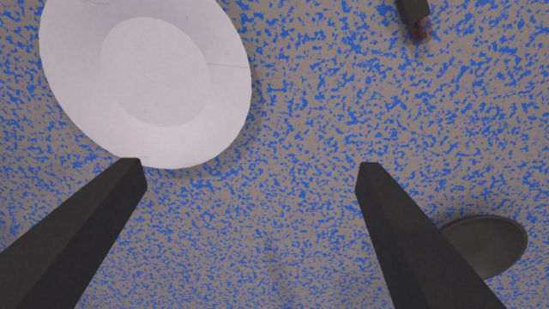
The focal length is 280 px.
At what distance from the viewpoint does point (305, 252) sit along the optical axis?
290mm

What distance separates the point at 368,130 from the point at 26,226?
34.6cm

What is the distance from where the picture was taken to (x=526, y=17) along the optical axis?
178mm

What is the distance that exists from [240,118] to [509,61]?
191 millimetres

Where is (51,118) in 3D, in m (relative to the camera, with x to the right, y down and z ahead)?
(-0.178, -0.029, 0.221)

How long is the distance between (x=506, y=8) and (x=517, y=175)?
0.462 feet

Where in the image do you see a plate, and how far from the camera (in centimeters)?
[148, 76], 19.9 centimeters

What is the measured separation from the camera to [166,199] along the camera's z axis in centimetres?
26.0

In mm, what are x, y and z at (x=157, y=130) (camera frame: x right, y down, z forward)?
(-92, -19, 218)

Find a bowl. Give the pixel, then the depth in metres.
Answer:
(487, 242), 0.271 metres

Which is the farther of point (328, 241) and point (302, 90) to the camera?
point (328, 241)

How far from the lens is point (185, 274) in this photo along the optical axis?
312mm

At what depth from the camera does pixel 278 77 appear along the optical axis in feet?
0.659

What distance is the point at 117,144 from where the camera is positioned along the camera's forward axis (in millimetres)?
215

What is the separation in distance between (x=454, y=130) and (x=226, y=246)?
0.772 feet

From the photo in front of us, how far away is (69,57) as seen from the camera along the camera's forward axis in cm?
18.6

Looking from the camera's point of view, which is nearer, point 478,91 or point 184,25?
point 184,25

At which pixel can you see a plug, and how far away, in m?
(416, 20), 0.169 m

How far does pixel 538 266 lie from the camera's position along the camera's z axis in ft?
0.958

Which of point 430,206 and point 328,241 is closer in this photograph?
point 430,206
